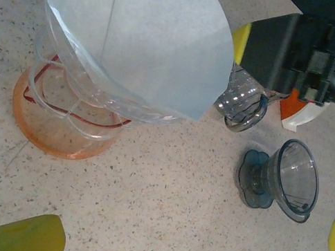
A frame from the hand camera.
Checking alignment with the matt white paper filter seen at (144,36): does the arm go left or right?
Left.
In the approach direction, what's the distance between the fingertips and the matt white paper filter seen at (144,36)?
Approximately 8.0 cm.
